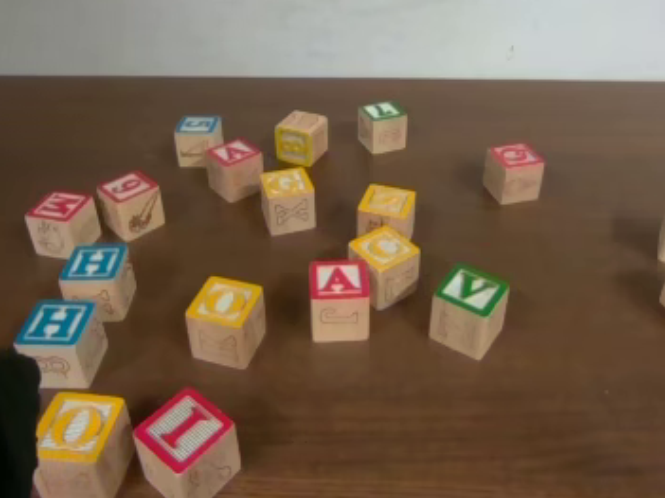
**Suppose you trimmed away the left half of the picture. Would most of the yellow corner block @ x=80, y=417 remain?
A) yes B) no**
B

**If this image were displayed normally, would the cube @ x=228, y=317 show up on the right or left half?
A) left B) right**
A

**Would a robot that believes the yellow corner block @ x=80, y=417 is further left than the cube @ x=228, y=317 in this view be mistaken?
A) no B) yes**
A

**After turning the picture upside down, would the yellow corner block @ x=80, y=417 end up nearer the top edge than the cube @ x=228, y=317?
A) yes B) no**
A

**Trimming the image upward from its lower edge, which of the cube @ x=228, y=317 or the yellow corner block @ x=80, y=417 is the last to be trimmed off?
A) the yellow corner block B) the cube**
B

